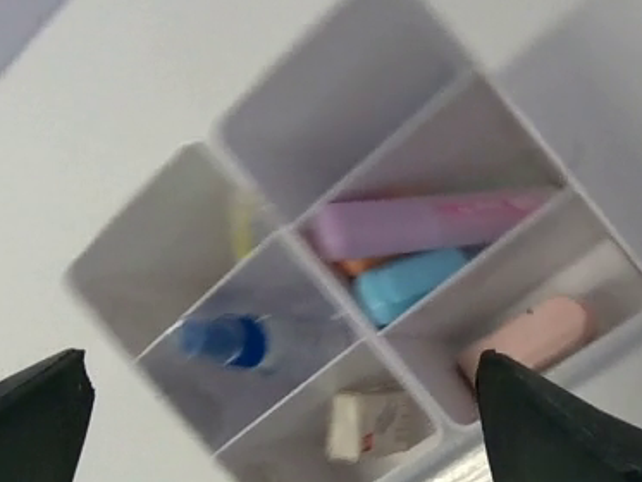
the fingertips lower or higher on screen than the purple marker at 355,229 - lower
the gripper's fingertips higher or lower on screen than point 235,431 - higher
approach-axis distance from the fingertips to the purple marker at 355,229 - 3.9in
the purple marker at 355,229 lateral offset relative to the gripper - 0.9in right
